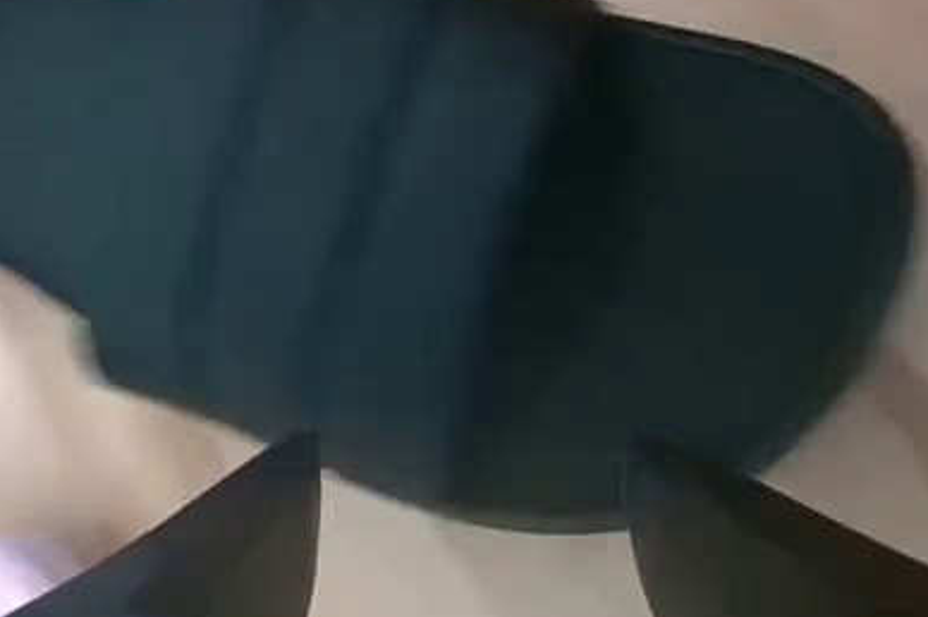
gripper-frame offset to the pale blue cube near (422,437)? I don't see any pale blue cube in this image.
Locate a black slide with one point. (417,247)
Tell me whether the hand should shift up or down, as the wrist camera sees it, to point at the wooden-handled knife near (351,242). There isn't a wooden-handled knife in this view.
